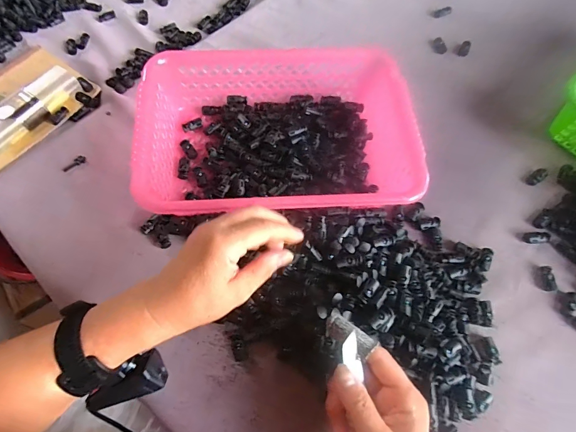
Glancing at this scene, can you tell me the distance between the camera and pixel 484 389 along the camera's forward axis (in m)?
0.384

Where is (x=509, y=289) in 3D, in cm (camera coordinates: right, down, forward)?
(25.0, 8.3, 43.9)

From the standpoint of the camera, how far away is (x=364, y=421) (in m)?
0.277

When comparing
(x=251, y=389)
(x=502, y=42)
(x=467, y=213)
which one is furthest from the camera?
(x=502, y=42)

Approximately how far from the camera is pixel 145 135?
1.253ft

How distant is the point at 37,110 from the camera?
447 millimetres

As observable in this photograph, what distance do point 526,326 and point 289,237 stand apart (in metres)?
0.299

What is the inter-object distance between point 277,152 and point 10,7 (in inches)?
19.93

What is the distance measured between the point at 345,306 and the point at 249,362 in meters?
0.111

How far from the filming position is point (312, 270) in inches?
15.23

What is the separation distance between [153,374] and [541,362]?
396 mm

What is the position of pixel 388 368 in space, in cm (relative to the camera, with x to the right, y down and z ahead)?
(8.0, 12.4, 30.6)

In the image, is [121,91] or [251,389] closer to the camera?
[251,389]

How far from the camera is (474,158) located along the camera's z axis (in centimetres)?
51.2

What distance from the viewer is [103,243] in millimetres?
403

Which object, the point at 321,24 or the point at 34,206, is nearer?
the point at 34,206

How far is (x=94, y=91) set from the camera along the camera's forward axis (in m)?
0.491

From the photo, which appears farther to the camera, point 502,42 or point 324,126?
point 502,42

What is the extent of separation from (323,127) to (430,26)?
0.301 m

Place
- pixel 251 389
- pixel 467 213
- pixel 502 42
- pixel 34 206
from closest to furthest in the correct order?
1. pixel 251 389
2. pixel 34 206
3. pixel 467 213
4. pixel 502 42

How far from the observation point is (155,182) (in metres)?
0.383

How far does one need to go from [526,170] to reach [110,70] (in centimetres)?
60.6

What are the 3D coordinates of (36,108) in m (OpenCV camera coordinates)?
(-0.332, -0.142, 0.446)
